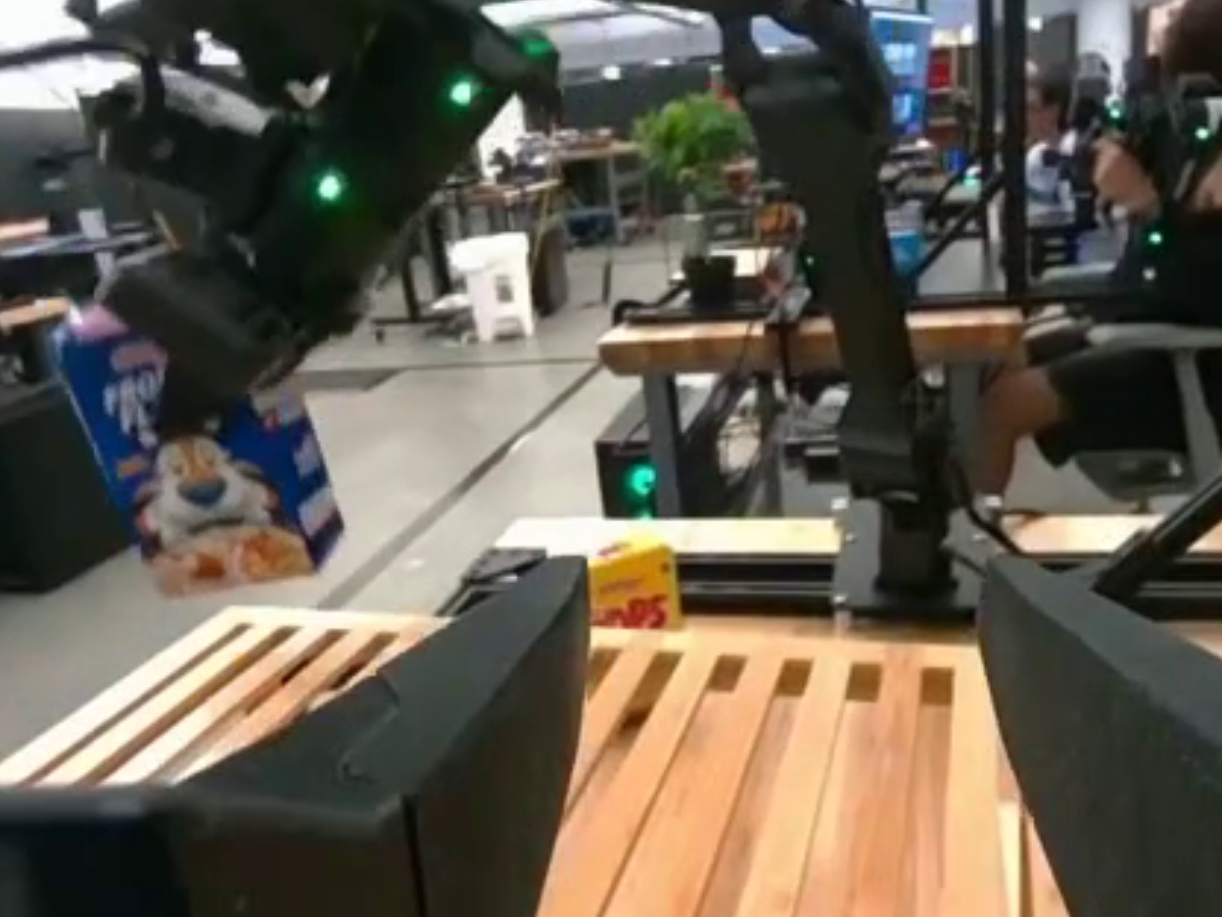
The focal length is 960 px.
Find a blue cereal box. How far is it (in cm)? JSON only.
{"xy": [218, 489], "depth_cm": 41.1}
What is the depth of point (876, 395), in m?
0.665
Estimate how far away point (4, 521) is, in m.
2.876
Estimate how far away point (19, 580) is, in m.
2.930
